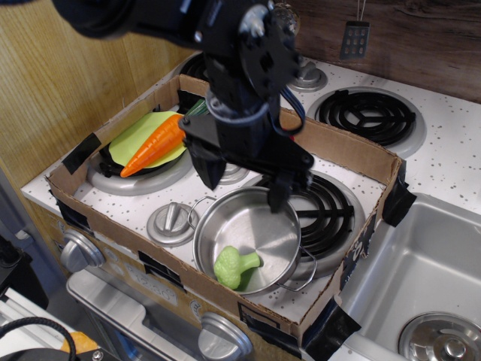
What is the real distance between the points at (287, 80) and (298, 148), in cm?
5.9
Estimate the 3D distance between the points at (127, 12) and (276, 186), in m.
0.19
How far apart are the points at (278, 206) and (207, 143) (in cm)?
7.1
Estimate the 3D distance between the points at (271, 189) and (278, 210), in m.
0.03
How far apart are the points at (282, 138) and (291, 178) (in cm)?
2.9
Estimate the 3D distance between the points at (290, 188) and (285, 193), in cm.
0.5
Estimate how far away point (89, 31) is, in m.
0.17
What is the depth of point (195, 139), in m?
0.34
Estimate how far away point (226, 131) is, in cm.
29.6
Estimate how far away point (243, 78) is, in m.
0.25
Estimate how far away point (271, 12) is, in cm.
21.7
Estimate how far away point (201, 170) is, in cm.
35.1
